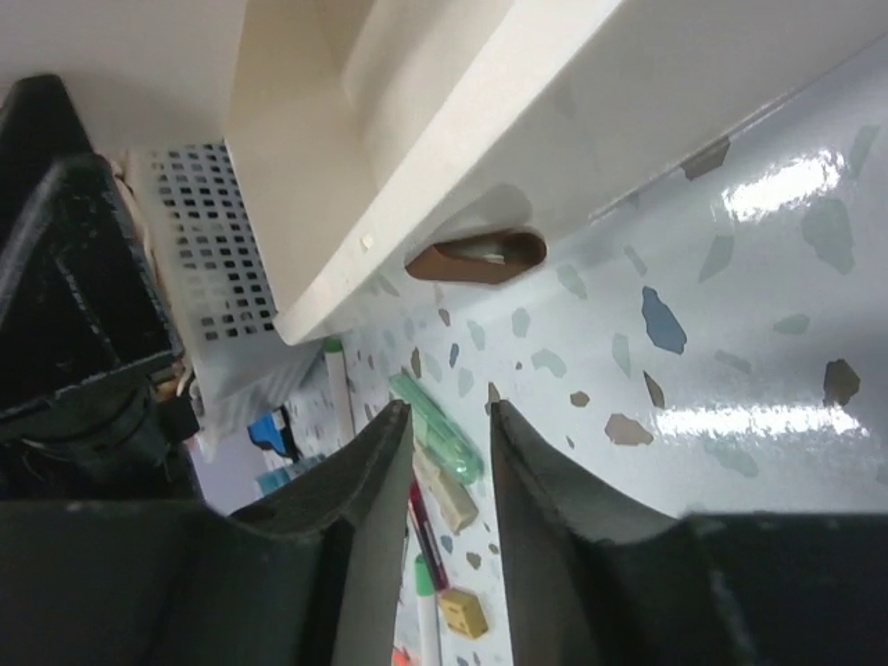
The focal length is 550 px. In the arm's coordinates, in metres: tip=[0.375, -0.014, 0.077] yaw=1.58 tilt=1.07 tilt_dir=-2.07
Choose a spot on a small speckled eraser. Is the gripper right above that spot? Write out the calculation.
Small speckled eraser: pixel (461, 607)
Going straight down, the gripper lands at: (618, 352)
Error right in the picture ≈ -0.083 m
Error up in the picture ≈ -0.204 m
Picture right, in the arm's axes = (cos(yaw), sin(yaw)) = (cos(1.58), sin(1.58)) = (-0.009, 1.000)
Picture up, in the arm's axes = (-sin(yaw), cos(yaw)) = (-1.000, -0.009)
Move = error right · picture right + error up · picture up = -0.083 · (-0.009, 1.000) + (-0.204) · (-1.000, -0.009) = (0.205, -0.081) m
Goal = tip + move = (0.375, -0.014) + (0.205, -0.081) = (0.580, -0.095) m
Distance to move = √(0.205² + (-0.081)²) = 0.220 m
Lined up (within 0.02 m)? 0.220 ≥ 0.02, so no
